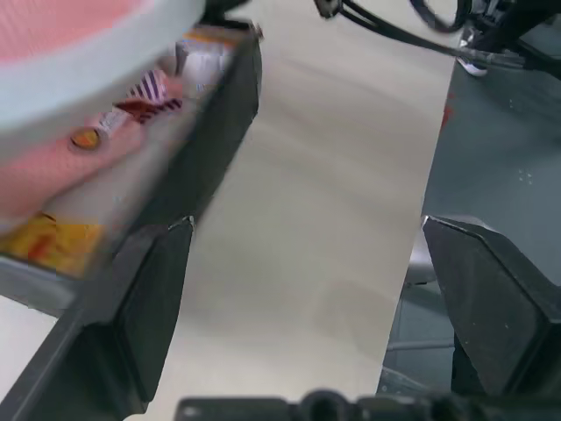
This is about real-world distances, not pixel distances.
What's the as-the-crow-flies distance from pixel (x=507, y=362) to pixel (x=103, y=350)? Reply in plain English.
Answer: The distance of pixel (x=507, y=362) from pixel (x=103, y=350) is about 0.076 m.
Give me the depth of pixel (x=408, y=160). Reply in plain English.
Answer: The range from the camera to pixel (x=408, y=160) is 0.295 m.
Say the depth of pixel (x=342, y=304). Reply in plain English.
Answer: Pixel (x=342, y=304) appears at a camera distance of 0.221 m.
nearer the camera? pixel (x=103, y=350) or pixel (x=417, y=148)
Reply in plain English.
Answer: From the camera's viewpoint, the closer of pixel (x=103, y=350) and pixel (x=417, y=148) is pixel (x=103, y=350).
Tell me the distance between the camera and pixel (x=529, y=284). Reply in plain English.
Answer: The scene depth at pixel (x=529, y=284) is 0.065 m.
